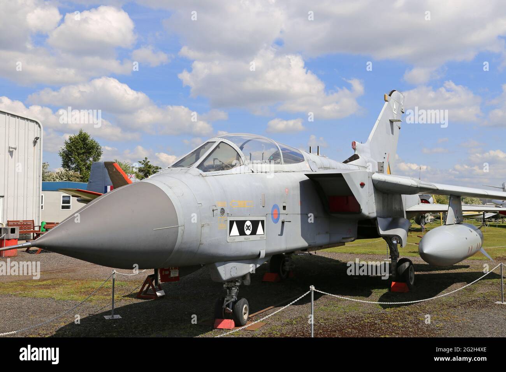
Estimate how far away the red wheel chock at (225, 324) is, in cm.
625.4
